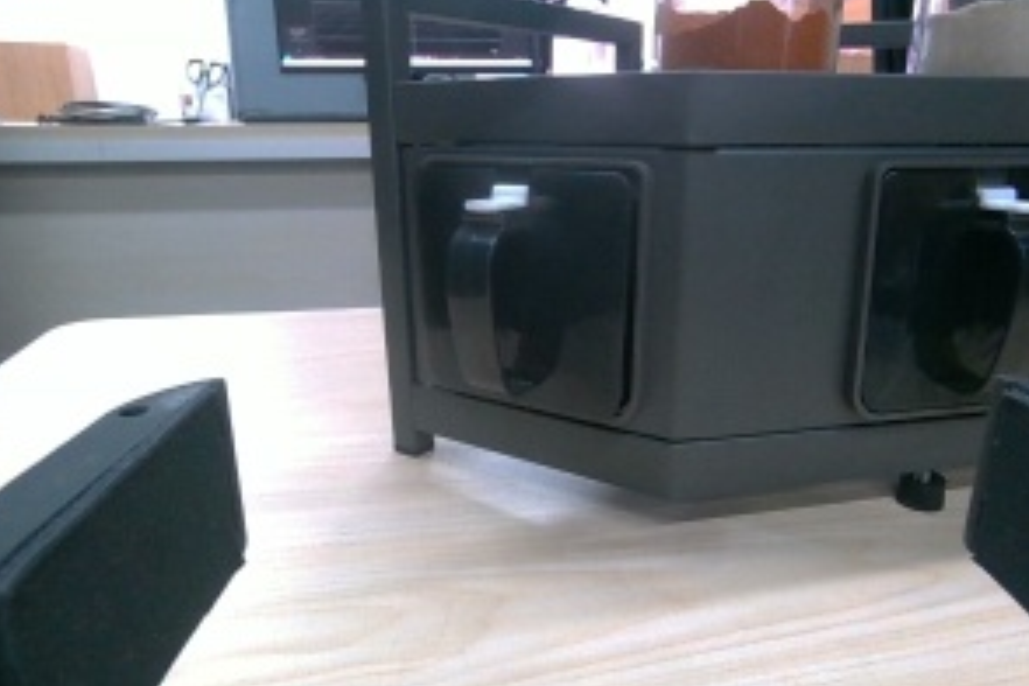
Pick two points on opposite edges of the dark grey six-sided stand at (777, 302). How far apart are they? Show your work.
True size ≈ 12.5 cm
Endpoints: (754, 493), (805, 76)
Apparent size = √((805 − 754)² + (493 − 76)²) = 420 px
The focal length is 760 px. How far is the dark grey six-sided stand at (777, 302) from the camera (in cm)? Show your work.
Distance = focal length × true size ÷ apparent size = 760 × 12.5 ÷ 420 = 22.6 cm
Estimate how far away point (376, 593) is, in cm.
20.7
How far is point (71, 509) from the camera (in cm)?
6.3
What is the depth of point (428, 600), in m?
0.206
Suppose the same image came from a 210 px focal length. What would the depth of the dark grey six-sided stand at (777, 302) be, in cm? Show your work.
Distance = focal length × true size ÷ apparent size = 210 × 12.5 ÷ 420 = 6.2 cm
